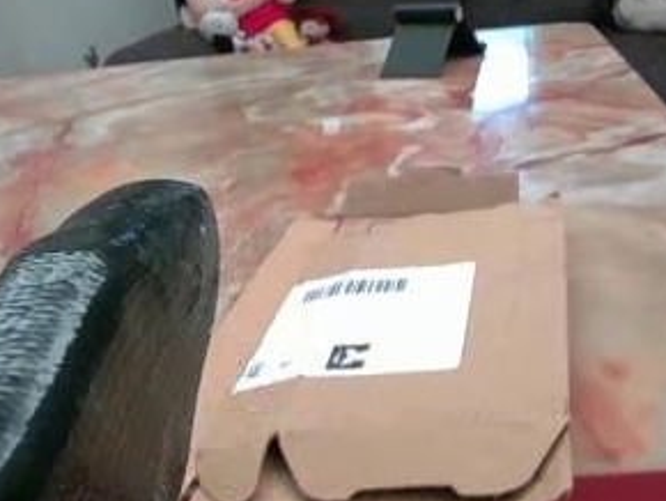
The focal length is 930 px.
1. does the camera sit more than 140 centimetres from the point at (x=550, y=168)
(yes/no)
No
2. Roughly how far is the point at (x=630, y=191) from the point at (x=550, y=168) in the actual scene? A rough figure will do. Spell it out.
Seven centimetres
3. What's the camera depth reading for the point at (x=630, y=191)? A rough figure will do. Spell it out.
Fifty-five centimetres
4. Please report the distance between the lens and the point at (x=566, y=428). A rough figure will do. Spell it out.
Thirty-two centimetres
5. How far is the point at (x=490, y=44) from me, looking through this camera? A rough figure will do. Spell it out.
One hundred two centimetres
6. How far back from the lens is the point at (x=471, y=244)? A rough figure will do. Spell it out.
Forty-eight centimetres
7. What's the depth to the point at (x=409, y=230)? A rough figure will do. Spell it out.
Fifty-two centimetres
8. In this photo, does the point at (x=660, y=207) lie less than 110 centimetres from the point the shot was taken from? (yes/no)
Yes
